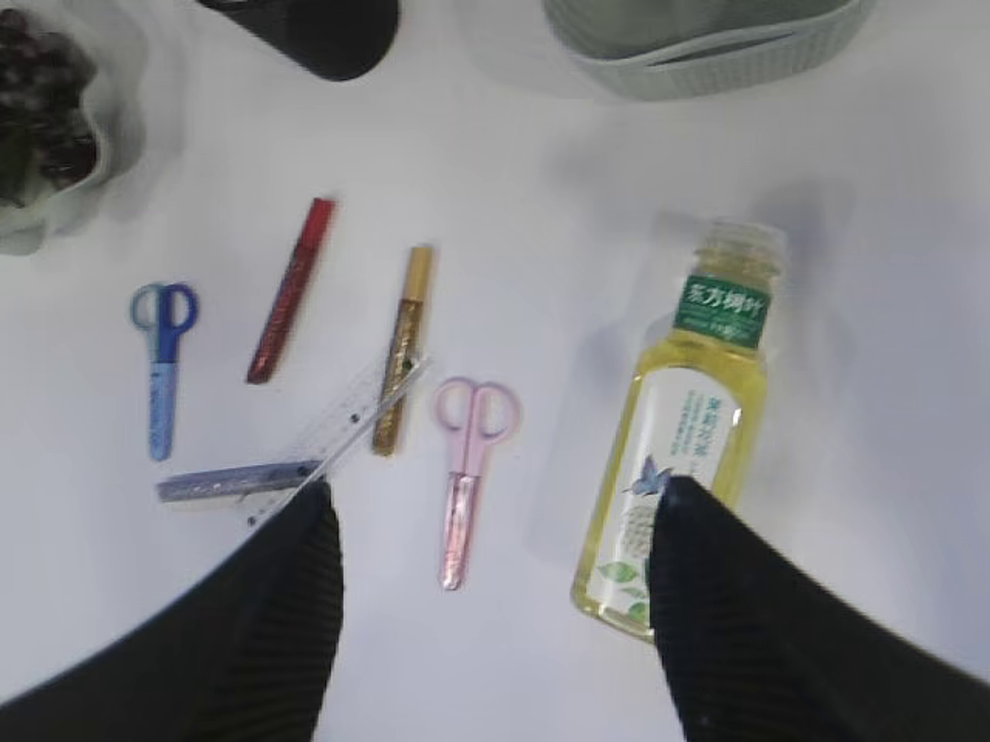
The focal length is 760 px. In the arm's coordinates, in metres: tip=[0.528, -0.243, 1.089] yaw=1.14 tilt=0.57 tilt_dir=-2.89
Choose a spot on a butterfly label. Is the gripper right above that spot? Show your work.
Butterfly label: pixel (686, 416)
Spot straight below the gripper: (677, 400)
Error right in the picture: about 0.003 m
Error up in the picture: about -0.007 m
Picture right, in the arm's axes = (cos(yaw), sin(yaw)) = (cos(1.14), sin(1.14)) = (0.418, 0.909)
Picture up, in the arm's axes = (-sin(yaw), cos(yaw)) = (-0.909, 0.418)
Move = error right * picture right + error up * picture up = 0.003 * (0.418, 0.909) + (-0.007) * (-0.909, 0.418) = (0.008, 0.000) m
New position = tip + move = (0.528, -0.243) + (0.008, 0.000) = (0.536, -0.243) m
Distance to move = sqrt(0.008^2 + 0.000^2) = 0.008 m
Lined up (within 0.02 m)? 0.008 < 0.02, so yes
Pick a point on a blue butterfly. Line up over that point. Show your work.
Blue butterfly: pixel (644, 486)
Spot straight below the gripper: (677, 400)
Error right in the picture: about -0.015 m
Error up in the picture: about -0.040 m
Picture right, in the arm's axes = (cos(yaw), sin(yaw)) = (cos(1.14), sin(1.14)) = (0.418, 0.909)
Picture up, in the arm's axes = (-sin(yaw), cos(yaw)) = (-0.909, 0.418)
Move = error right * picture right + error up * picture up = -0.015 * (0.418, 0.909) + (-0.040) * (-0.909, 0.418) = (0.030, -0.030) m
New position = tip + move = (0.528, -0.243) + (0.030, -0.030) = (0.558, -0.273) m
Distance to move = sqrt(0.030^2 + (-0.030)^2) = 0.042 m
Lined up to begin with (within 0.02 m)? 0.042 >= 0.02, so no
